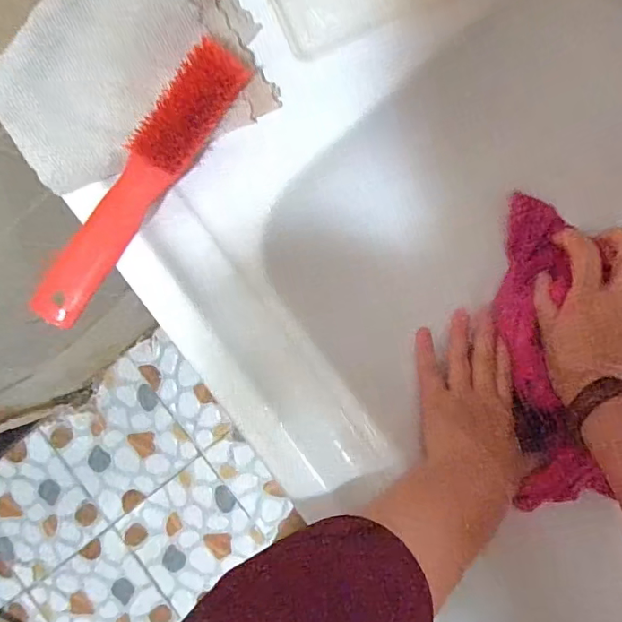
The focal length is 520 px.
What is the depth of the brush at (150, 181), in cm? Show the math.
Edges: (231, 49), (44, 321)
Physical size across the line of sight ≈ 22.1 cm
Apparent size = √((231 − 44)² + (321 − 49)²) = 330 px
Depth = focal length × physical size ÷ apparent size = 520 × 22.1 ÷ 330 = 34.8 cm
